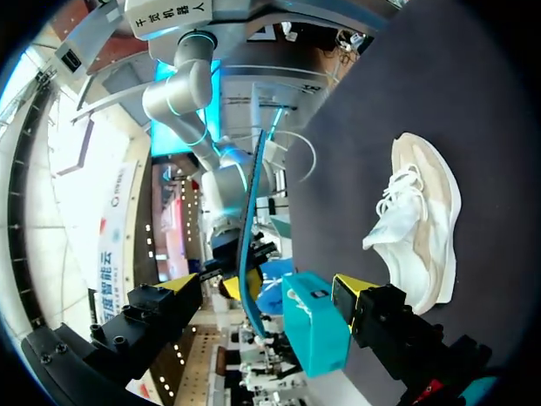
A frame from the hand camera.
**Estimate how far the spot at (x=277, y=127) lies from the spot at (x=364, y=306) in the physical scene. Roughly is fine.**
Around 4.5 m.

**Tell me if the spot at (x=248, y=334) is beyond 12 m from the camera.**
No.

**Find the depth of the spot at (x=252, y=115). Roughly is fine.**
Around 2.6 m.

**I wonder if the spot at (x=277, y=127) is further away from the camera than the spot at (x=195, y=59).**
Yes.

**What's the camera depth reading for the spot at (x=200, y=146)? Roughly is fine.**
Around 0.5 m.

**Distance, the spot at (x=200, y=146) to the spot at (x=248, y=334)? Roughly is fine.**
Around 7.2 m.

